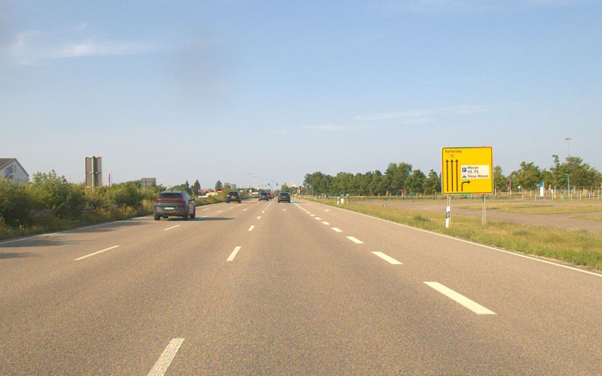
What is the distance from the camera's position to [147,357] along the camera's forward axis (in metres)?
6.06

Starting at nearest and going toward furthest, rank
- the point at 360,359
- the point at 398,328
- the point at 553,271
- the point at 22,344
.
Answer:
the point at 360,359 → the point at 22,344 → the point at 398,328 → the point at 553,271

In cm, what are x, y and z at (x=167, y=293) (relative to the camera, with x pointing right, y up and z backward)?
(-207, -157, -1004)

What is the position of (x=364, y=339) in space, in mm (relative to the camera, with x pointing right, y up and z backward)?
(674, -1541, -6851)

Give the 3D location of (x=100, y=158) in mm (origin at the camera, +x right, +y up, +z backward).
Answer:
(-11209, 1579, -36065)

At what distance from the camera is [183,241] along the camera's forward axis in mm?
20604

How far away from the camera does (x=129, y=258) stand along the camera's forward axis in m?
15.1

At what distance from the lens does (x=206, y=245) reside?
62.3 feet

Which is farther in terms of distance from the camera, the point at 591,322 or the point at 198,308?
the point at 198,308

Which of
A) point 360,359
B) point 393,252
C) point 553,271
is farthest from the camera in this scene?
point 393,252

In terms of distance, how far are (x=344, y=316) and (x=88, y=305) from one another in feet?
11.7

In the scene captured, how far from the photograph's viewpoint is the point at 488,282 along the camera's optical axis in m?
11.4

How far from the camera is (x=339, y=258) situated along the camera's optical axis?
1551cm

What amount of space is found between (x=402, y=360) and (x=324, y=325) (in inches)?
74.2

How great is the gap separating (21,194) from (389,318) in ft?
63.6

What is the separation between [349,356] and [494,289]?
17.2 ft

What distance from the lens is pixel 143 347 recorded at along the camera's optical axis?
21.3 feet

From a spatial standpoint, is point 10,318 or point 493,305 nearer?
point 10,318

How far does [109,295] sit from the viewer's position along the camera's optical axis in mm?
9761

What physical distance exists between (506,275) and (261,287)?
16.1 feet

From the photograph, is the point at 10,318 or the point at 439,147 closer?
the point at 10,318

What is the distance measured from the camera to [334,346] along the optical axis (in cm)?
655

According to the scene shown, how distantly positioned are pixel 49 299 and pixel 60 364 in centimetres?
390
